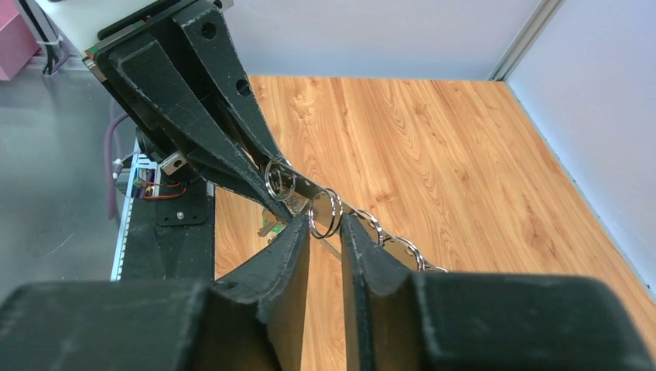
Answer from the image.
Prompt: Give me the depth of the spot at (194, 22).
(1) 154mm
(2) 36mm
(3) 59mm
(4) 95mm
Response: 1

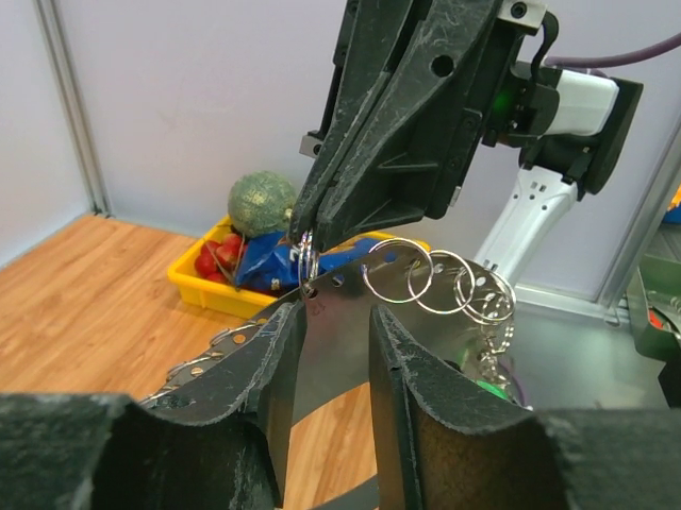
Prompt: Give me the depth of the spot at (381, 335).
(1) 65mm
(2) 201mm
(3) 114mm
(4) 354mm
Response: 3

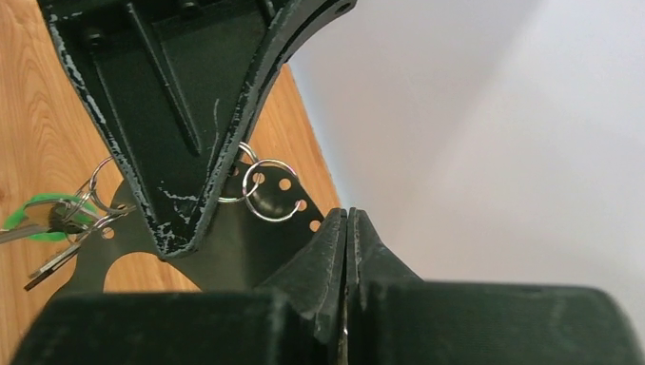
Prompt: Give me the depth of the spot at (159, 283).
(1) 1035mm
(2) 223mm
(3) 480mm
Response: 3

